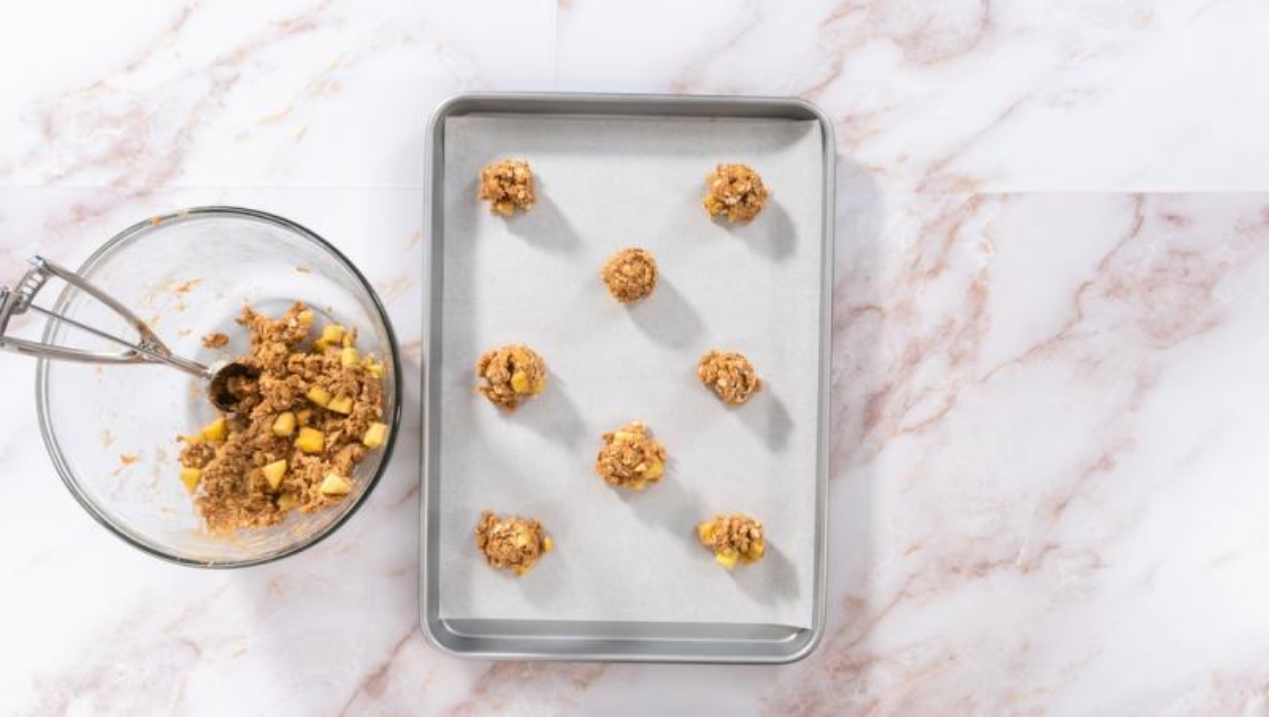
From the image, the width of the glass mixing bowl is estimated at 20.7 centimetres.
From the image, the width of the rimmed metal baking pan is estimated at 23.7 centimetres.
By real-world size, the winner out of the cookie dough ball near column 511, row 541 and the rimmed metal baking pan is the rimmed metal baking pan.
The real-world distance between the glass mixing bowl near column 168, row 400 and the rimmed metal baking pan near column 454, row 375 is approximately 16.3 centimetres.
